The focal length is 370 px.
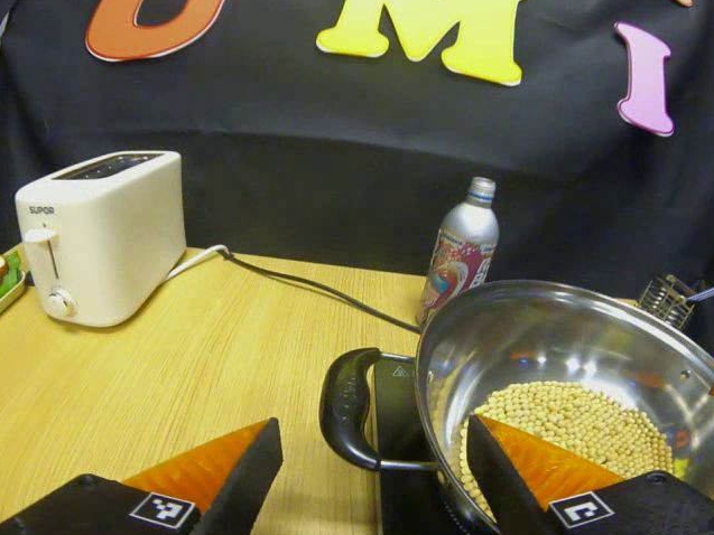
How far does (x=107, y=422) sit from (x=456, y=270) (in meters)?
0.347

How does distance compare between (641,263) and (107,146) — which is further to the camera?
(641,263)

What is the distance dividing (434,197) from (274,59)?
376 millimetres

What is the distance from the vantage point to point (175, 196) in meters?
0.407

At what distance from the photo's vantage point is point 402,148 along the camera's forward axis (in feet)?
1.794

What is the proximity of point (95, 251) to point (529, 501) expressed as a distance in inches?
13.78

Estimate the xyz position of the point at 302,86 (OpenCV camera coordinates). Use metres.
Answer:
(-0.091, -0.324, 0.496)

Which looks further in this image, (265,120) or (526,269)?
(526,269)

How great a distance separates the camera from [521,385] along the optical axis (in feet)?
0.814

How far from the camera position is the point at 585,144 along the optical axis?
1.734ft

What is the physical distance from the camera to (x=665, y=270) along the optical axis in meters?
0.609

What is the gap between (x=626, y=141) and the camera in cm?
51.6

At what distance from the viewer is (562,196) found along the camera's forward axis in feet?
1.883

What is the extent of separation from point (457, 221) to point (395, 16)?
0.441 metres

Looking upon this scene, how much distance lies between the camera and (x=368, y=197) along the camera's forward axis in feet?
1.913

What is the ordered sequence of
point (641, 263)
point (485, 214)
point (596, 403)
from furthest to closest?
point (641, 263)
point (485, 214)
point (596, 403)

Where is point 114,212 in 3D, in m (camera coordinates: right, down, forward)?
(-0.225, -0.059, 0.274)

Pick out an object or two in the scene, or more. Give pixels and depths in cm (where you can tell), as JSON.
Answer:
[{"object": "black induction cooktop", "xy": [413, 528]}, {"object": "steel pot", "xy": [581, 372], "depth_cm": 25.4}, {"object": "toaster", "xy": [104, 232], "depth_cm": 26.3}]
